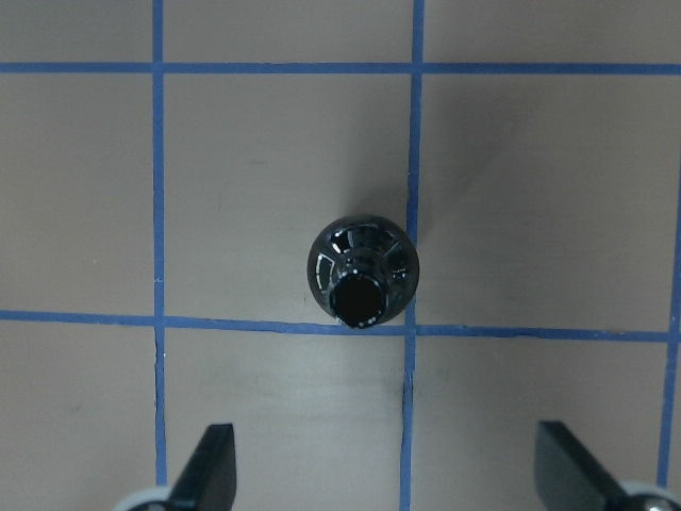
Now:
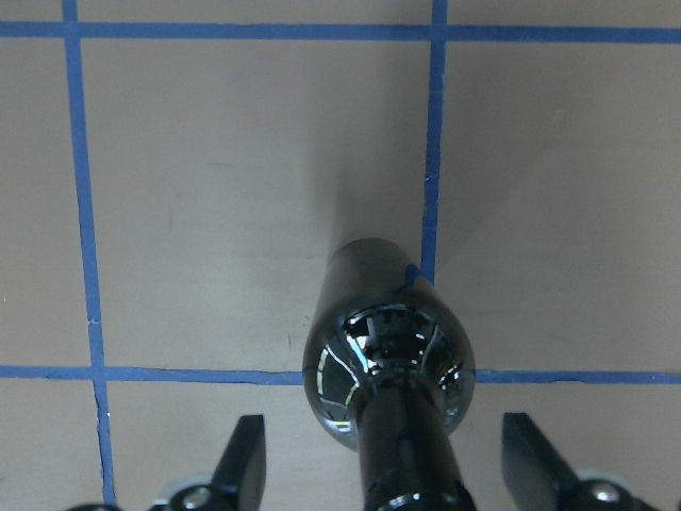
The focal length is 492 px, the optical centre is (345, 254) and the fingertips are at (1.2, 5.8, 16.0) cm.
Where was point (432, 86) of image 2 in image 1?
[412, 106]
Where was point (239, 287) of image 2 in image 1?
[268, 255]
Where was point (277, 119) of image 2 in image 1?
[299, 130]
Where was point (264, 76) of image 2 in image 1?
[291, 99]
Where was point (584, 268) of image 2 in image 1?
[533, 244]
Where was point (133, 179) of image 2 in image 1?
[194, 173]
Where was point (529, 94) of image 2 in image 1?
[485, 111]
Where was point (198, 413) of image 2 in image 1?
[232, 356]
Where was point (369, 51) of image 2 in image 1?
[367, 81]
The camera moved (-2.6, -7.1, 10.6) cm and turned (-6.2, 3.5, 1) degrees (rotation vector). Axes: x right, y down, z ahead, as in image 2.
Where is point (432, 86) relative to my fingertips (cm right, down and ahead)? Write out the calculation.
Same point in image 1: (412, 106)
Lens distortion: small
Corrected for the turn = (412, 106) rotated by (6.2, -3.5, -1) degrees = (380, 46)
Parallax in x = 380 - 432 = -52 px
Pixels from centre = 380 - 345 = 35 px
Depth = (focal length * move right - pixels from centre * move ahead) / parallax = (492 * (-2.6) - 35 * 10.6) / (-52) = (-1279.2 - 371) / (-52) = -1650.2 / (-52) = 31.7 cm
Right of the camera = (x - centre x) * depth / focal length = (432 - 345) * 31.7 / 492 = 5.6 cm
Down from the camera = (y - centre y) * depth / focal length = (86 - 254) * 31.7 / 492 = -10.8 cm
Offset = (right, down, depth) - fingertips = (5.6, -10.8, 31.7) - (1.2, 5.8, 16.0) = (4.4, -16.6, 15.7) cm
Between the fingers? no
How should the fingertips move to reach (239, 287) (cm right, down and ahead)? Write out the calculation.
Same point in image 1: (268, 255)
Lens distortion: small
Corrected for the turn = (268, 255) rotated by (6.2, -3.5, -1) degrees = (236, 203)
Parallax in y = 203 - 287 = -84 px
Pixels from centre = 203 - 254 = -51 px
Depth = (focal length * move down - pixels from centre * move ahead) / parallax = (492 * (-7.1) - (-51) * 10.6) / (-84) = (-3493.2 - (-540.6)) / (-84) = -2952.6 / (-84) = 35.1 cm
Right of the camera = (x - centre x) * depth / focal length = (239 - 345) * 35.1 / 492 = -7.6 cm
Down from the camera = (y - centre y) * depth / focal length = (287 - 254) * 35.1 / 492 = 2.4 cm
Offset = (right, down, depth) - fingertips = (-7.6, 2.4, 35.1) - (1.2, 5.8, 16.0) = (-8.8, -3.4, 19.1) cm
Between the fingers? no
